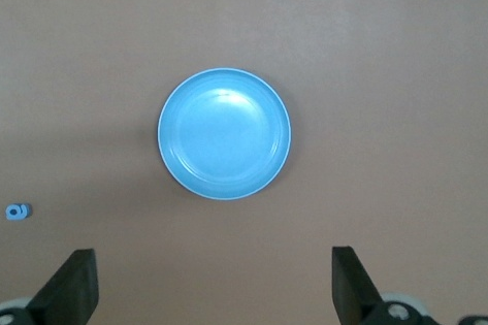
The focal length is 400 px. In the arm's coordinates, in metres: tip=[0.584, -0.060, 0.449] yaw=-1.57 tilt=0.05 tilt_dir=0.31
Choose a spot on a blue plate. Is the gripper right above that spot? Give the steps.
Blue plate: at (224, 134)
Spot straight below the gripper: (235, 125)
Offset right in the picture ≈ -0.018 m
Offset up in the picture ≈ -0.013 m
Picture right, in the arm's axes = (cos(yaw), sin(yaw)) = (cos(-1.57), sin(-1.57)) = (0.001, -1.000)
Picture up, in the arm's axes = (-sin(yaw), cos(yaw)) = (1.000, 0.001)
Move = offset right × picture right + offset up × picture up = -0.018 × (0.001, -1.000) + (-0.013) × (1.000, 0.001) = (-0.013, 0.018) m
New position = tip + move = (0.584, -0.060) + (-0.013, 0.018) = (0.571, -0.042) m
Distance to move = √((-0.013)² + 0.018²) = 0.022 m
Lined up (within 0.02 m)? 0.022 ≥ 0.02, so no
